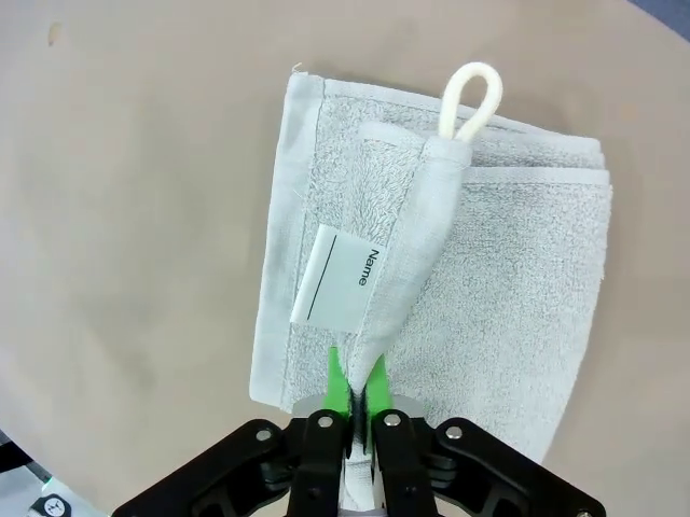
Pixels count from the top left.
the smooth paper-like name tag at pixel (340, 282) camera distance:
14 cm.
the smooth paper-like name tag at pixel (340, 282) ↔ the spot at (191, 129) distance:
14 cm.
estimated depth of the spot at (191, 129):
20 cm.
the spot at (522, 337) depth from viewpoint:
17 cm.
farther from lens, the spot at (451, 455) or the spot at (629, 173):
The spot at (629, 173).
the spot at (626, 201)–the spot at (191, 500) distance:
22 cm.
